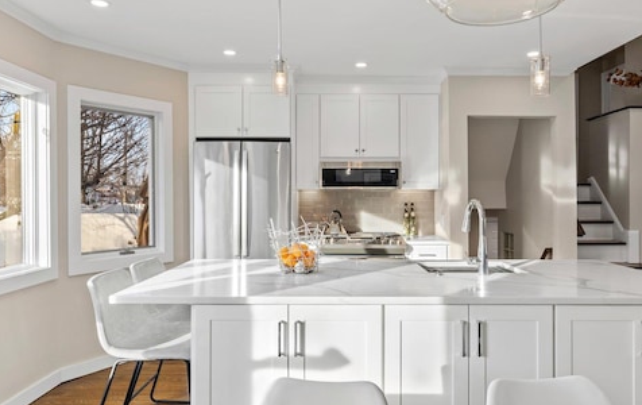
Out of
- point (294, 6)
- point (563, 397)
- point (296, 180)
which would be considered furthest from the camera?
point (296, 180)

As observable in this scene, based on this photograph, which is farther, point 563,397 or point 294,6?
point 294,6

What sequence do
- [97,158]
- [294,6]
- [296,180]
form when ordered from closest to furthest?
[294,6] → [97,158] → [296,180]

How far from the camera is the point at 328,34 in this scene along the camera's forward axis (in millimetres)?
3654

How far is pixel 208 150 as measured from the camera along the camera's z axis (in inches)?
174

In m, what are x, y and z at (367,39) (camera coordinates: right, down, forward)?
(0.36, -1.26, 3.78)

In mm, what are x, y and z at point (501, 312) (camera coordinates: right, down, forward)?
(773, 472, 2059)

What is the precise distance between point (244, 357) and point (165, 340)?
58cm

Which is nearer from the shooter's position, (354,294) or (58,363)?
(354,294)

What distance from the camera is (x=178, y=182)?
448cm

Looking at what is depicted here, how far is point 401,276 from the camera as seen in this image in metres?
2.52

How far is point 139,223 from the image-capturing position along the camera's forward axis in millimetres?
4303

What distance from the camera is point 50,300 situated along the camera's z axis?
3595 mm

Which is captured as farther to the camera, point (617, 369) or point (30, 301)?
point (30, 301)

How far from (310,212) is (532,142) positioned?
8.31ft

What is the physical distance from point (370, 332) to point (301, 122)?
3207 mm

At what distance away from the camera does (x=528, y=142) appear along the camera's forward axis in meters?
5.34

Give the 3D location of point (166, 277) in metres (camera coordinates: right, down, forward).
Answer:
(-0.80, 0.39, 2.56)

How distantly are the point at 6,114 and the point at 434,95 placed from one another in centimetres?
366

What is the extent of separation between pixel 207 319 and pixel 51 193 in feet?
6.95

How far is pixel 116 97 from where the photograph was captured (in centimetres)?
403

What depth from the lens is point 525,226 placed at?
212 inches

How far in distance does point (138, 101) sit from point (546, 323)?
11.7 feet
